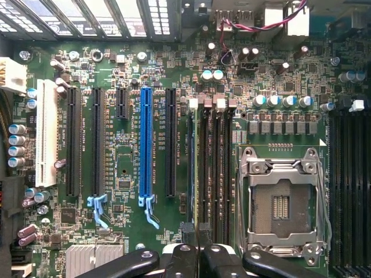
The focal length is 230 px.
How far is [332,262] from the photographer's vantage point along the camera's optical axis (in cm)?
19.7

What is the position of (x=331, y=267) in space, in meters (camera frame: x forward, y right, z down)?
(0.197, 0.128, 0.110)

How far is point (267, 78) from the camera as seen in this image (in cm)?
20.1

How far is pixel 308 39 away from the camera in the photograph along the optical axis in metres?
0.202

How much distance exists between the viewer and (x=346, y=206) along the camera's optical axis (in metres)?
0.198

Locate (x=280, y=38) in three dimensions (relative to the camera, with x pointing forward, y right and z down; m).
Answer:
(0.183, 0.077, -0.084)

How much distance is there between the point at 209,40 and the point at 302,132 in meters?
0.113

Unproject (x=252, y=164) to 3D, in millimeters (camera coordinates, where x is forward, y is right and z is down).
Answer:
(195, 58, 20)

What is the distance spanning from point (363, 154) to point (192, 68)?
169 millimetres

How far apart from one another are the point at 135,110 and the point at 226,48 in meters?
0.091

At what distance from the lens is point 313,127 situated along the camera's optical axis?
7.70 inches

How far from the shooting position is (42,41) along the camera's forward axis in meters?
0.196

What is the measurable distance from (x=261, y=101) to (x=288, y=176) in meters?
0.066

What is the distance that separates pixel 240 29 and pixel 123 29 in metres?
0.095

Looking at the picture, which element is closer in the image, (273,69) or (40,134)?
(40,134)

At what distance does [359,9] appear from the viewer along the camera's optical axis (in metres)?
0.178

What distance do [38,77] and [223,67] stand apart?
160 millimetres

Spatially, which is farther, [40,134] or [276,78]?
[276,78]

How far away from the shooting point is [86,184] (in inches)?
7.68

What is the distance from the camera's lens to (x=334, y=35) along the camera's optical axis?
201mm
